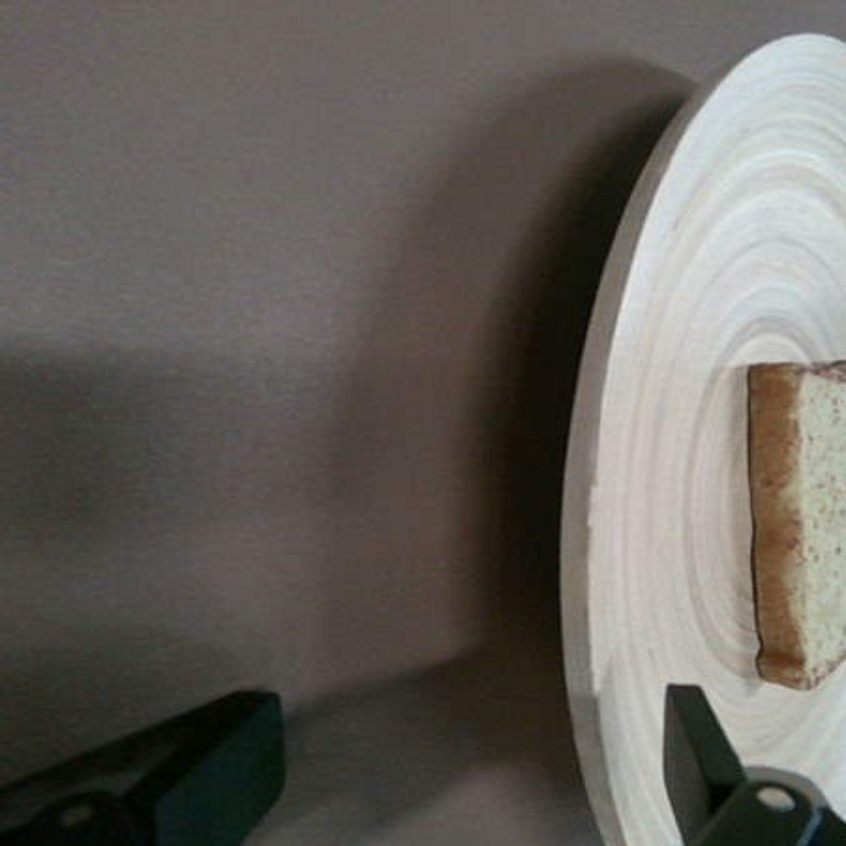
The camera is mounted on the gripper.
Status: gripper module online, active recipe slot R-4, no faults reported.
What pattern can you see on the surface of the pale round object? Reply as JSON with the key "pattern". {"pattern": "concentric rings"}
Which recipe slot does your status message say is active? Recipe slot R-4
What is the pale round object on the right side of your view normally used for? It is normally used for holding or serving food.
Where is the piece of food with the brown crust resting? It is resting on the pale round plate.
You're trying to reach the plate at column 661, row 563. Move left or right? Right
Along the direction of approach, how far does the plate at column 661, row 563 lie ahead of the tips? 5.2 cm
